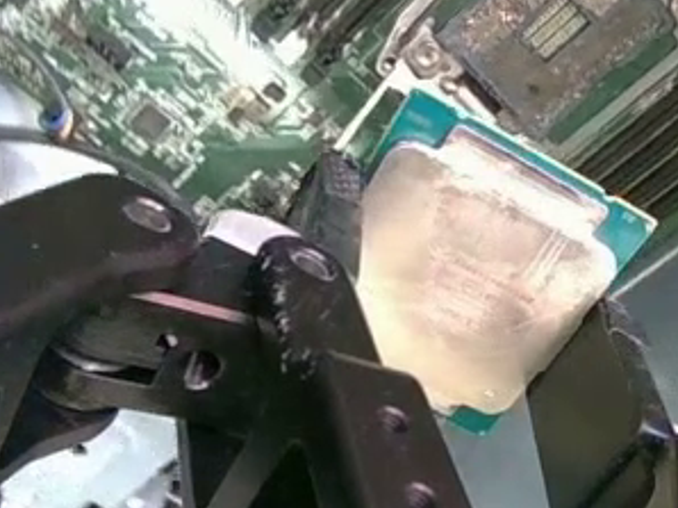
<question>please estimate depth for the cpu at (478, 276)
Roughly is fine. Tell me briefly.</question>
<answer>The cpu at (478, 276) sits about 144 millimeters away.</answer>
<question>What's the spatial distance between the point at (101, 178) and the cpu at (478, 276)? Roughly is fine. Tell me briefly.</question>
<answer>Roughly 62 millimeters.</answer>
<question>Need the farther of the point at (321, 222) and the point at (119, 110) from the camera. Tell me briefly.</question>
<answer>The point at (119, 110).</answer>
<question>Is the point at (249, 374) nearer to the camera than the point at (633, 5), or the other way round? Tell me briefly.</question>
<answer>I'd say the point at (249, 374).</answer>
